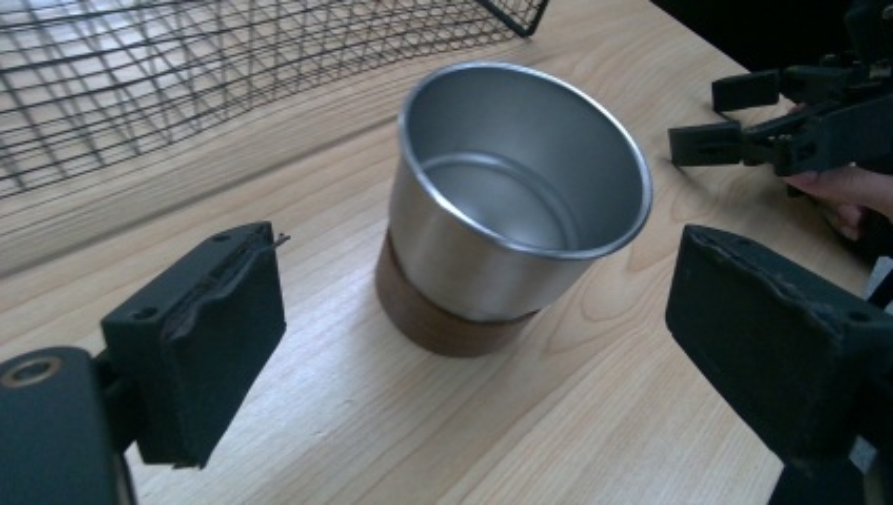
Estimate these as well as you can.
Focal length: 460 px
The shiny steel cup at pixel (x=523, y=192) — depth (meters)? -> Roughly 0.186m.
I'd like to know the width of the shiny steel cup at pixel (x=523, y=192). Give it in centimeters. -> I'd estimate 8.8cm.
